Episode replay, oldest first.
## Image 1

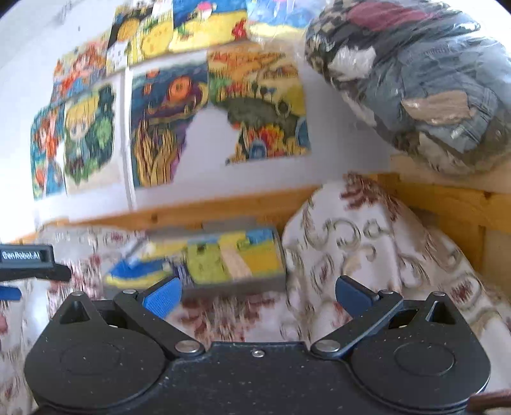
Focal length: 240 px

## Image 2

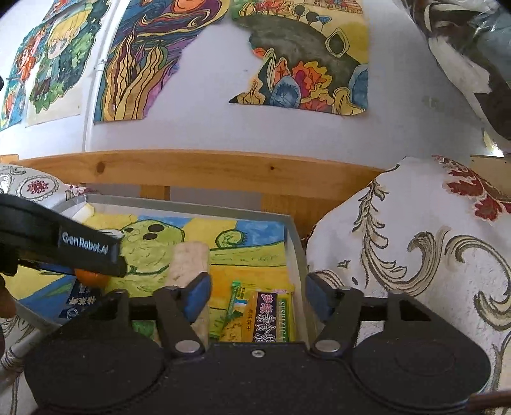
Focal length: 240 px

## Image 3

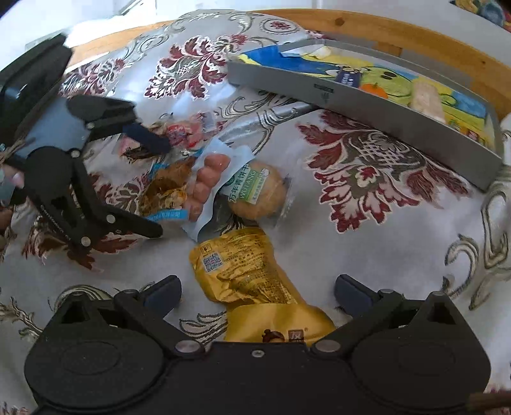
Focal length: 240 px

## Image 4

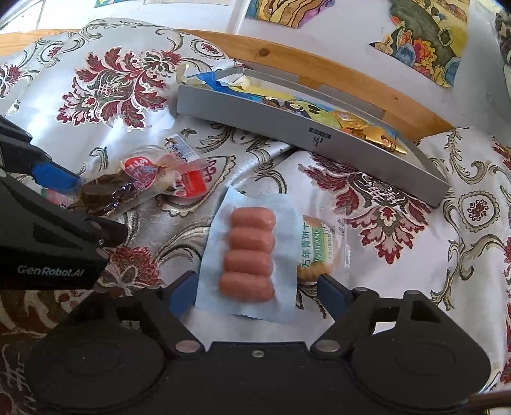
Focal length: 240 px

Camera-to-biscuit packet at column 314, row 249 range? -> 157 millimetres
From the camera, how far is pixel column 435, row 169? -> 265 millimetres
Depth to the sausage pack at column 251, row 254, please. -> 145 millimetres
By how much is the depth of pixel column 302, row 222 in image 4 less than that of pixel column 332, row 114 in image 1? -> 451 millimetres
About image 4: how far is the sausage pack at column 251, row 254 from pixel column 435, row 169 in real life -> 298 millimetres
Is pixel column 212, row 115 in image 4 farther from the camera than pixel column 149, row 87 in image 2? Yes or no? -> no
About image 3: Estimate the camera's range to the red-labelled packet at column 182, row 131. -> 251 millimetres
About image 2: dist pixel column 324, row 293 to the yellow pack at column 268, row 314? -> 87 millimetres
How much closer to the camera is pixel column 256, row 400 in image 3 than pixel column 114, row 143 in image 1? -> 590 millimetres
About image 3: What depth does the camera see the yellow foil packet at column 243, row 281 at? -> 150 millimetres
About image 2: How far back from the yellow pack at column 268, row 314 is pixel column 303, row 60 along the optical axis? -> 173 millimetres
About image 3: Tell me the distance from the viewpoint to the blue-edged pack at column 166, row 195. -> 198 millimetres
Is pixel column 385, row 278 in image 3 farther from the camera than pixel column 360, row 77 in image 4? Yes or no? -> no
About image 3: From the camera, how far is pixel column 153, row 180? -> 210 millimetres
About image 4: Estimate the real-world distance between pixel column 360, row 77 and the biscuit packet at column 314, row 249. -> 410 millimetres
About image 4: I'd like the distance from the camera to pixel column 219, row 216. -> 163 millimetres
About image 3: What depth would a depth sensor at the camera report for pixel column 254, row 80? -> 271 millimetres
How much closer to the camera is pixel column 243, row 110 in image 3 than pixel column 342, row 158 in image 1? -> 341 millimetres
